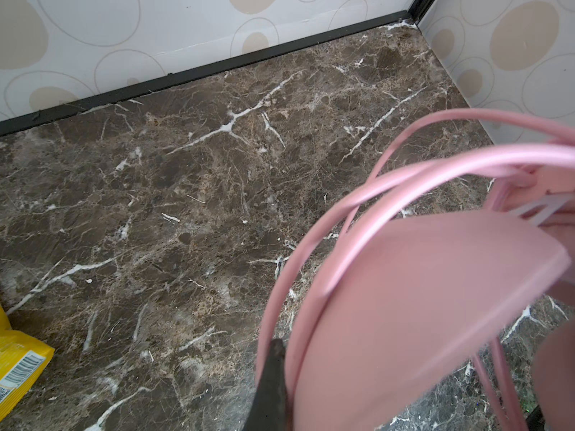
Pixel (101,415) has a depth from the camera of 0.280 m.
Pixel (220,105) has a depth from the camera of 0.402 m.
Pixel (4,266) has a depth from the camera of 0.295 m.
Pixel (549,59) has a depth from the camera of 0.439 m.
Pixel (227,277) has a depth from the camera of 0.340 m.
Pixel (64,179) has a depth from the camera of 0.330 m.
